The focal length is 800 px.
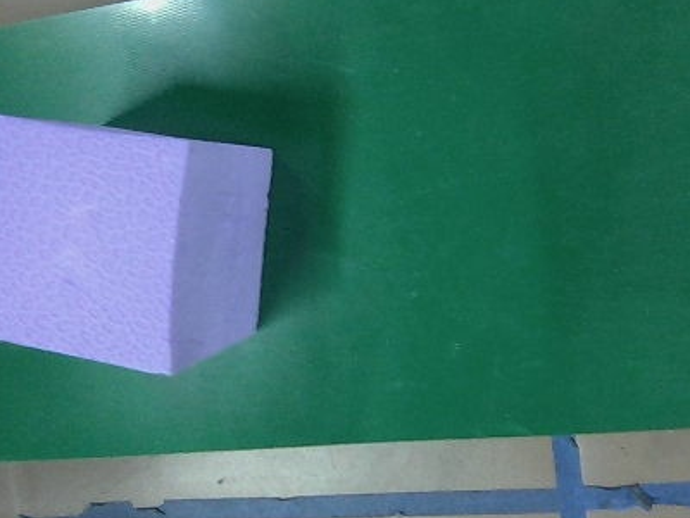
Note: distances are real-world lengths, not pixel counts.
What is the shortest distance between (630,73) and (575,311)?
0.234ft

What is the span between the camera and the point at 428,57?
0.240 metres

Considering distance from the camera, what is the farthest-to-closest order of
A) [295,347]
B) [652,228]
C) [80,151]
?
[295,347] → [652,228] → [80,151]

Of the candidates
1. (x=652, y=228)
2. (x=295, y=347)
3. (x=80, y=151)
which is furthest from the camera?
(x=295, y=347)

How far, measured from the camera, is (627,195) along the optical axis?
0.757ft

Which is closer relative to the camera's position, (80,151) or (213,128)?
(80,151)

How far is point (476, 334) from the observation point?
0.245 meters

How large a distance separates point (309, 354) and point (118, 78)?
4.37 inches

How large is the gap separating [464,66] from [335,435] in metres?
0.123

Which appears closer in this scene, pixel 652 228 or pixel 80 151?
pixel 80 151

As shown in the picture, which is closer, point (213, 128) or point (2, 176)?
point (2, 176)

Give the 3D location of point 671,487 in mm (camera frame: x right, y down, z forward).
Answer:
(126, 88, 302)

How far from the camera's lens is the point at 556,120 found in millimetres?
234

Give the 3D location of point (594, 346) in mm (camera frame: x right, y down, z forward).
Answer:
(74, 26, 235)

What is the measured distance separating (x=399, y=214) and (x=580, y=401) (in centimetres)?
7.9

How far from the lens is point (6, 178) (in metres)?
0.212

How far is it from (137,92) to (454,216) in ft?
0.370

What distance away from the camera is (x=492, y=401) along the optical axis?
0.799 feet

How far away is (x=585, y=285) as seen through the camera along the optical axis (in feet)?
0.773

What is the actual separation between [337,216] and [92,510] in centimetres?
20.6

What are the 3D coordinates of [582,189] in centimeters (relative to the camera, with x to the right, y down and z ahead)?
(7.0, -2.1, 23.4)

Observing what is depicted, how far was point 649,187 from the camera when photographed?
0.229 m

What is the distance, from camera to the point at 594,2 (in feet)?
0.743
